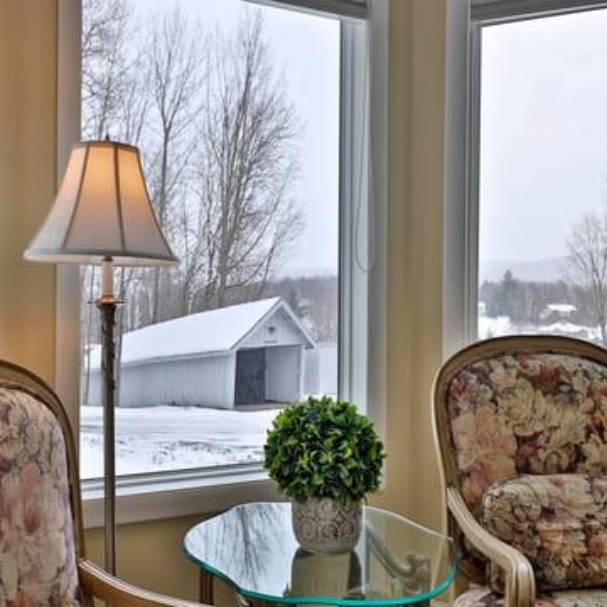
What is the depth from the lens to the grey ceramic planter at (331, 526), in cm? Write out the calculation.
Opposite edges: (292, 524), (362, 524)
Physical size parallel to the image plane ≈ 15.8 cm
Size in the image = 362 - 292 = 70 px
Focal length ≈ 760 px
Depth = focal length × physical size / size in the image = 760 × 15.8 / 70 = 171.5 cm
